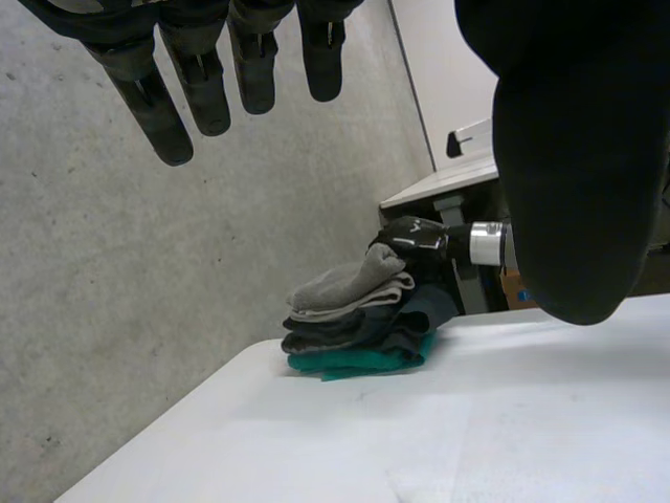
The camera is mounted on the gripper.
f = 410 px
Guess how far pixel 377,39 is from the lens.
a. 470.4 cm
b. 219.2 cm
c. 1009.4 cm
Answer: b. 219.2 cm
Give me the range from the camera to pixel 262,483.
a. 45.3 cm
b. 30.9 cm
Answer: a. 45.3 cm
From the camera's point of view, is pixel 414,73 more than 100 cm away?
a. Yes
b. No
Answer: a. Yes
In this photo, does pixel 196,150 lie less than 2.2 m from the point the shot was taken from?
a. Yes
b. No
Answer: a. Yes
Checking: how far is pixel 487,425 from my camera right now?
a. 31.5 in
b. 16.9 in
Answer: b. 16.9 in
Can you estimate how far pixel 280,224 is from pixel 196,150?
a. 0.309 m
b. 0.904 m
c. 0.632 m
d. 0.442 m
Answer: a. 0.309 m
